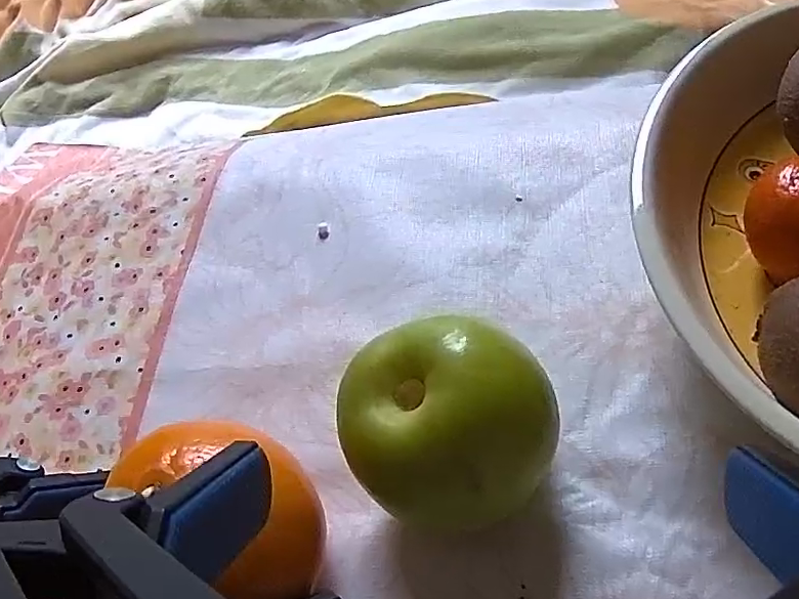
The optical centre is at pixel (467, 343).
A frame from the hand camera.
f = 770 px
What are the coordinates, in centimeters, of the green apple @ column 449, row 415 in a camera-centered frame with axes x right, y down, z forward?
(-0.9, 3.1, 16.4)
